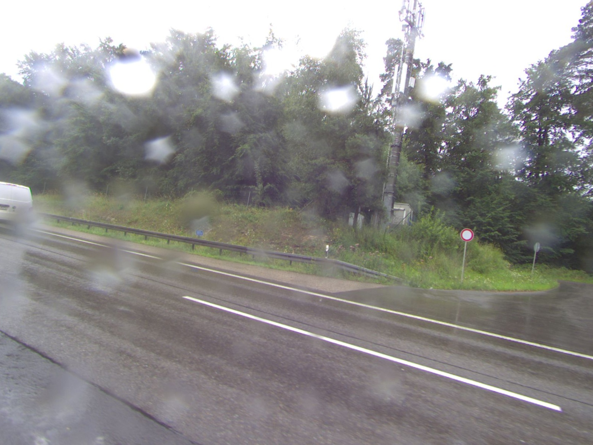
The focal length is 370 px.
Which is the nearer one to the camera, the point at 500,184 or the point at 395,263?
the point at 395,263

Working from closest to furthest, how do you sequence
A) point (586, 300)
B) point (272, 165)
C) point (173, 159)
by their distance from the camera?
point (586, 300), point (272, 165), point (173, 159)

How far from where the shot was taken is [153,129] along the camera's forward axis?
30.8m

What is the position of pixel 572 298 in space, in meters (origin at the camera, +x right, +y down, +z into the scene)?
(12.89, 3.44, 17.08)

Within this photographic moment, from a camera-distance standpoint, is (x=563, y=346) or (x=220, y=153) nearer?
(x=563, y=346)

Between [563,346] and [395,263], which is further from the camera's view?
[395,263]

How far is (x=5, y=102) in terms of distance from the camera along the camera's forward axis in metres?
47.5

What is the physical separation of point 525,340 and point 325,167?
1336 cm

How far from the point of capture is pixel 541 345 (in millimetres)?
7241

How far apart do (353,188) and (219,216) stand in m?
8.18

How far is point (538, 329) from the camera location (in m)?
8.86

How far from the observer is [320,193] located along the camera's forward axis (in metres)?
21.0

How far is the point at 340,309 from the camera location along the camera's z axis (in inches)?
750

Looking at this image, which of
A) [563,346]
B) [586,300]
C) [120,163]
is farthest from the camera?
[120,163]

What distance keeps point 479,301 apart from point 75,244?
49.3ft

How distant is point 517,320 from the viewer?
989 centimetres

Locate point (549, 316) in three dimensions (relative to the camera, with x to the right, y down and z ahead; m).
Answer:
(7.73, 2.77, 11.15)

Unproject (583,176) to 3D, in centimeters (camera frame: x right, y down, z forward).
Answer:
(3292, -508, 4228)

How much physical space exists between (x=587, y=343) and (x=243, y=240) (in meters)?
15.1

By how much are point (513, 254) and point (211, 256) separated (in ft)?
139

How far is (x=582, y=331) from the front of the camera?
30.6ft

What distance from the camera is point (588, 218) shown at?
40.9 meters

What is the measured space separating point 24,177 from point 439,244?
46.7 metres
